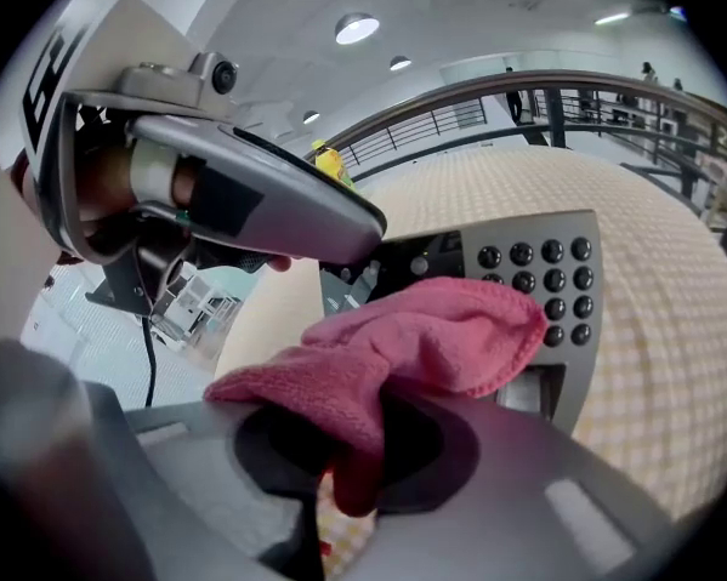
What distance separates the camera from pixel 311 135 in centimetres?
567.5

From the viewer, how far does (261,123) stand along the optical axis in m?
3.250

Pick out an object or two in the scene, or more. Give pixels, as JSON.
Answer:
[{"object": "cloth", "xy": [433, 332]}]

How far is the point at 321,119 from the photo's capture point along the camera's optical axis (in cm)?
505.7

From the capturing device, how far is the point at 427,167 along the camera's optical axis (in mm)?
559

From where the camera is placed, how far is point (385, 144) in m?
5.930

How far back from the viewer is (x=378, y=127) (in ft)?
2.330

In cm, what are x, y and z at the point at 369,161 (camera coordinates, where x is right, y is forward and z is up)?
(25.6, 652.8, 525.3)

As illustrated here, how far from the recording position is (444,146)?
27.62 inches

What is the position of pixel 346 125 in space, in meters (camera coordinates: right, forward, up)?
(-0.624, 5.350, 6.117)

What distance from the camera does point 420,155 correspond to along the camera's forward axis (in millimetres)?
774
